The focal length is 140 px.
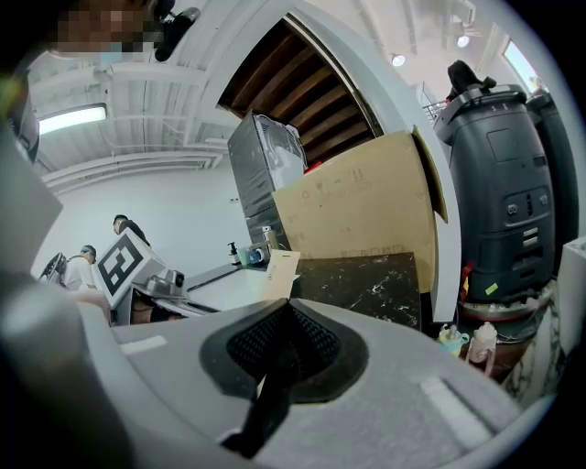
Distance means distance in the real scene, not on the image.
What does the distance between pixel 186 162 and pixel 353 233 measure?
2.84 m

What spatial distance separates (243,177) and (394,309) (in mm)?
1286

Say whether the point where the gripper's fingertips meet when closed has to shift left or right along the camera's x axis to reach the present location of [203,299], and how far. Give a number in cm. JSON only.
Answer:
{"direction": "left", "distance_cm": 29.0}

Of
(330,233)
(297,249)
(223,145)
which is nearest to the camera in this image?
(330,233)

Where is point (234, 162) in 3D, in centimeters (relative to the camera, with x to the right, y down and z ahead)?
(-54.0, -65.3, 117.8)

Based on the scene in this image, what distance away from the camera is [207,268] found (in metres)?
2.14

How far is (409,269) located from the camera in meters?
0.23

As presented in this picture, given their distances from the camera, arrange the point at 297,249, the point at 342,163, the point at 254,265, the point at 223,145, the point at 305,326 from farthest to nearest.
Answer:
the point at 223,145 → the point at 254,265 → the point at 297,249 → the point at 342,163 → the point at 305,326

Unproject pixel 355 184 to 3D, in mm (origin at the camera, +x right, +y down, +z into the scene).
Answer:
(175, -129, 351)

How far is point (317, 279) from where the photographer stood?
335 mm

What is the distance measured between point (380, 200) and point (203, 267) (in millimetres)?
2586

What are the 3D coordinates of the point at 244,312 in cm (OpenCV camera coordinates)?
(-3.0, 5.1, 7.8)

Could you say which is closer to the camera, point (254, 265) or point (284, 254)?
point (284, 254)

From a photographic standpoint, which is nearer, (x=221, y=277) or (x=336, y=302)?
(x=336, y=302)

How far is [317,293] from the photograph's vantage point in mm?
271

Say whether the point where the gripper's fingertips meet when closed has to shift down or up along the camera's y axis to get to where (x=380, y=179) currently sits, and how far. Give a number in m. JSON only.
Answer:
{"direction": "up", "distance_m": 0.188}

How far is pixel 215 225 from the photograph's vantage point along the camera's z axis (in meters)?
2.37

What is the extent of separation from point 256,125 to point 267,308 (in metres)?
1.23

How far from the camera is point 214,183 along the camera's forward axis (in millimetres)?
2431

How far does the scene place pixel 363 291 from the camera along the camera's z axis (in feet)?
0.73

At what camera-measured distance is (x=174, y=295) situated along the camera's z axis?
5.14 inches

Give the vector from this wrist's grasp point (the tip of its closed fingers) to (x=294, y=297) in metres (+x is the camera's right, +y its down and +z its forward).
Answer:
(0.012, 0.089, 0.176)

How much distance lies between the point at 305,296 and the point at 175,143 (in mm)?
2921

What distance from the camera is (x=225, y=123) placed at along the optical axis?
61.20 inches

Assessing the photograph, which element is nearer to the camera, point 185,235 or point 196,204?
point 185,235

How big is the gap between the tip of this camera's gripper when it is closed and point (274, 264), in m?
0.08

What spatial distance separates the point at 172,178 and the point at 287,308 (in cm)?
289.3
